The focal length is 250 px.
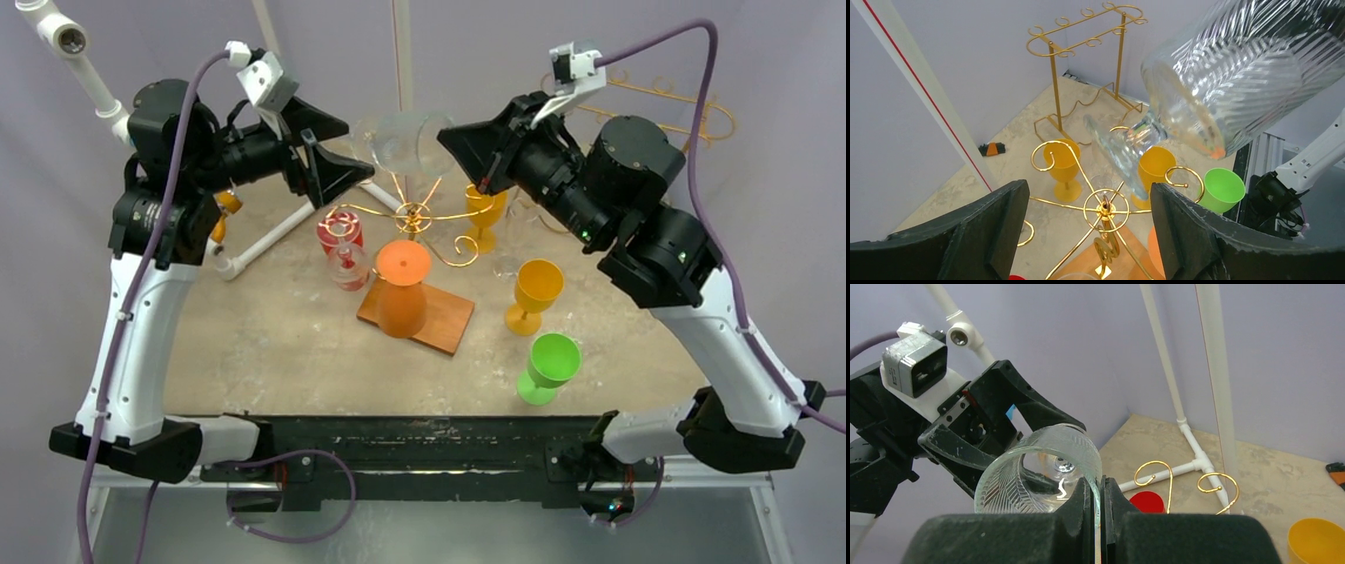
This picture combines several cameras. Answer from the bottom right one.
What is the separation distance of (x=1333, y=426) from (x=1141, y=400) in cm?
56.7

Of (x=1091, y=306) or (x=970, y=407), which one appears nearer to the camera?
(x=970, y=407)

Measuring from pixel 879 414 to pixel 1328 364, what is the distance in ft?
2.390

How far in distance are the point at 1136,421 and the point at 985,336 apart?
62.1cm

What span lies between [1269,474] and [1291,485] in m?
0.053

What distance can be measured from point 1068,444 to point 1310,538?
0.504 m

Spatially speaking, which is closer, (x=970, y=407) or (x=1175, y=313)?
(x=970, y=407)

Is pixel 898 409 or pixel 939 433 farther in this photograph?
pixel 898 409

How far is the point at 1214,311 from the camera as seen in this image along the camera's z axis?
297 millimetres

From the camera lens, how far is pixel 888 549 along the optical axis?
0.612 metres

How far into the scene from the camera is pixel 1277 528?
1.872ft

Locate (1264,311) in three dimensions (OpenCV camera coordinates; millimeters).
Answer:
(332, -237, 509)

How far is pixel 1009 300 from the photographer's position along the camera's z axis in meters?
0.667

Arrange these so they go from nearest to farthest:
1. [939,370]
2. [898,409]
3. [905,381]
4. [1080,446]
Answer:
[1080,446], [905,381], [939,370], [898,409]

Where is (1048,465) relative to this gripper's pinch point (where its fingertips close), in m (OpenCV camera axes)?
(-0.039, 0.002, 0.043)

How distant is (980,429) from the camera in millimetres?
264

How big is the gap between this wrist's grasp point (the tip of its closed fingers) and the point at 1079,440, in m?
0.025

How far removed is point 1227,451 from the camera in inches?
17.41

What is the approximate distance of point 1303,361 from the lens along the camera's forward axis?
52.5 centimetres

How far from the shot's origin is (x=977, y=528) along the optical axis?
32mm

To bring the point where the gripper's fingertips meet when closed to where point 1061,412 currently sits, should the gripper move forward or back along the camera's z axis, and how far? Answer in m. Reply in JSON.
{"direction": "forward", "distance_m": 0.141}

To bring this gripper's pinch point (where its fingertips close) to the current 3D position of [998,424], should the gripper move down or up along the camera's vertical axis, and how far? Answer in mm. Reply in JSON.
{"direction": "up", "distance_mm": 30}

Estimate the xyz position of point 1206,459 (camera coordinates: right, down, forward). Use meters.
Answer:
(0.304, 0.093, 0.737)

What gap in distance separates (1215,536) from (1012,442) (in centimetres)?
29.8

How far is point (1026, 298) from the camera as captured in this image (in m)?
0.695

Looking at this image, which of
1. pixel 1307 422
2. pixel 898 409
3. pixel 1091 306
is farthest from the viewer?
pixel 1091 306

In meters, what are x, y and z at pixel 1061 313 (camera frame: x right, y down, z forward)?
(-0.127, -0.349, 0.775)
